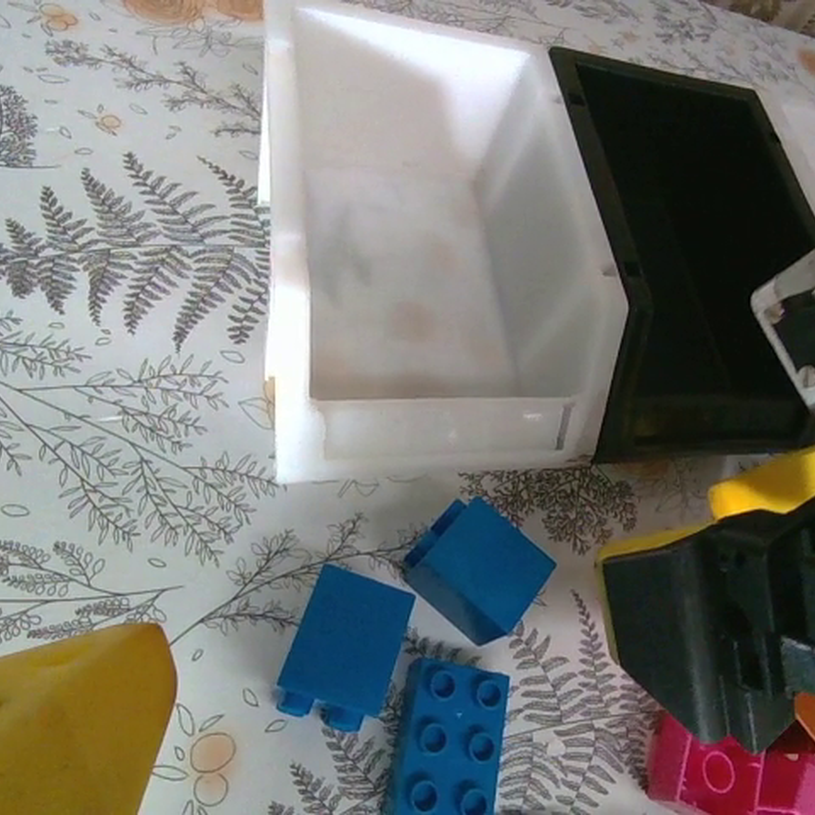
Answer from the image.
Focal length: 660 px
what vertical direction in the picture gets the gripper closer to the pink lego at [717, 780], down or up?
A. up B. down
B.

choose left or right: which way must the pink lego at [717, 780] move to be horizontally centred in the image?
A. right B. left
B.

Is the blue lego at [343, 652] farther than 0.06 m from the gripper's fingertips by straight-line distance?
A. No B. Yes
B.

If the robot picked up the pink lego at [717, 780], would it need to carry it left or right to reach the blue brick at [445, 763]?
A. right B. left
B.

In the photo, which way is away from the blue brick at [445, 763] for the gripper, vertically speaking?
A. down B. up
B.

